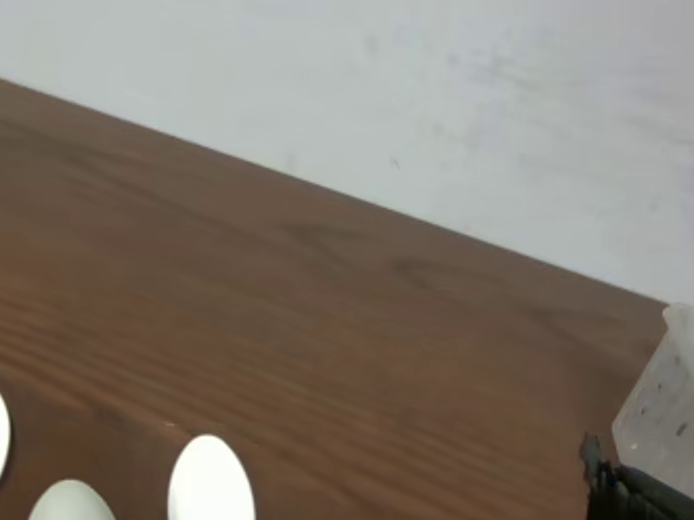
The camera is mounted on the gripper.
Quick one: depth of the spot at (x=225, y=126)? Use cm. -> 59.6 cm
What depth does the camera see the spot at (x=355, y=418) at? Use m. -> 0.375 m
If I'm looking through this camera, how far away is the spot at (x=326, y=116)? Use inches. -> 23.0 in
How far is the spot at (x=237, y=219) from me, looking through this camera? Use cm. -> 51.8 cm
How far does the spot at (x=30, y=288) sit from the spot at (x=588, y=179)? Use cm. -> 44.9 cm
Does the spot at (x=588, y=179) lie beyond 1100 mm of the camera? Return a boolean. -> False
